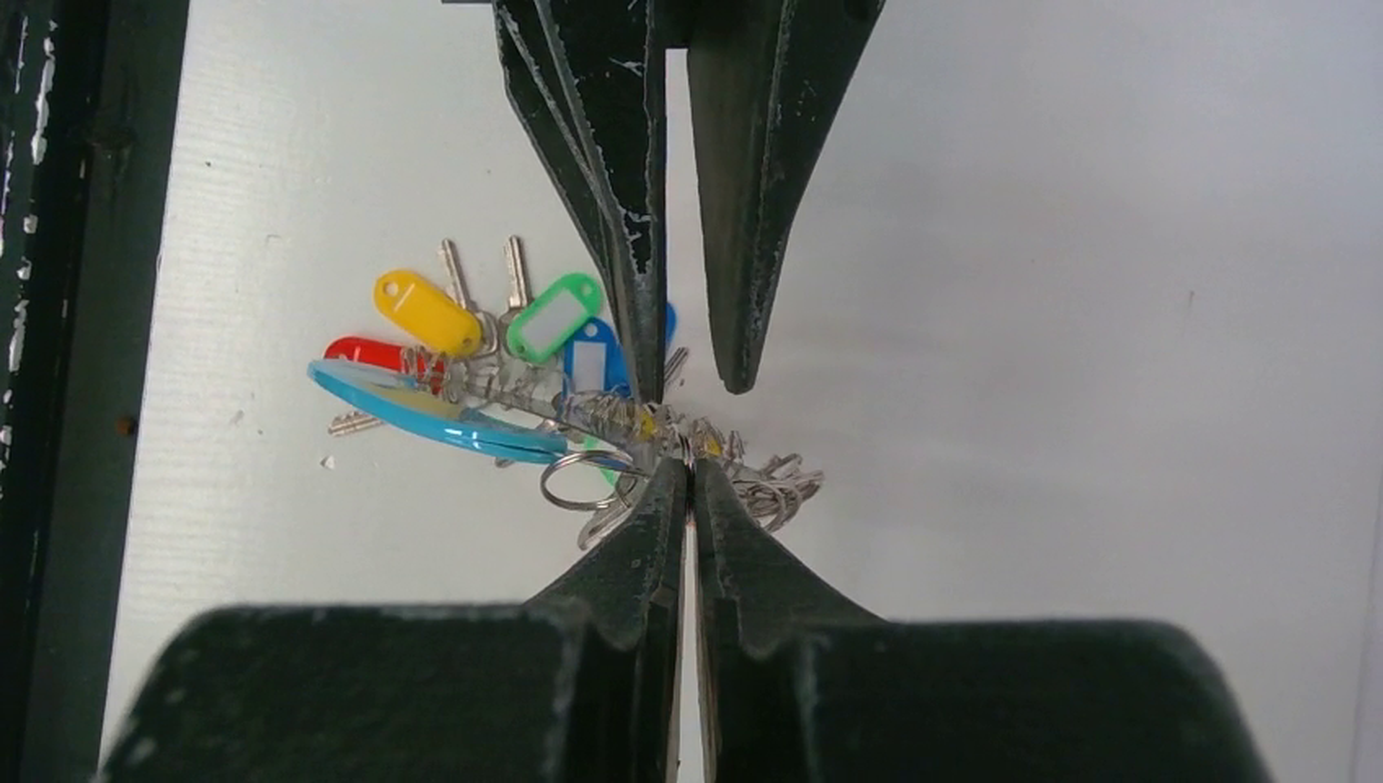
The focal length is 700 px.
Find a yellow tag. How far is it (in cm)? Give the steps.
Pixel: (415, 305)
Endpoints: (379, 280), (477, 348)
Apparent span = sqrt((477 - 379)^2 + (348 - 280)^2) = 119 px
Real span: about 5.1 cm
Distance = focal length * real span / apparent span = 700 * 5.1 / 119 = 30.0 cm
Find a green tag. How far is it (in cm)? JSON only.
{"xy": [568, 302], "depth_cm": 31.6}
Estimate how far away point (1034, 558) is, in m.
0.394
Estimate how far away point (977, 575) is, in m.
0.384
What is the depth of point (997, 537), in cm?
38.7
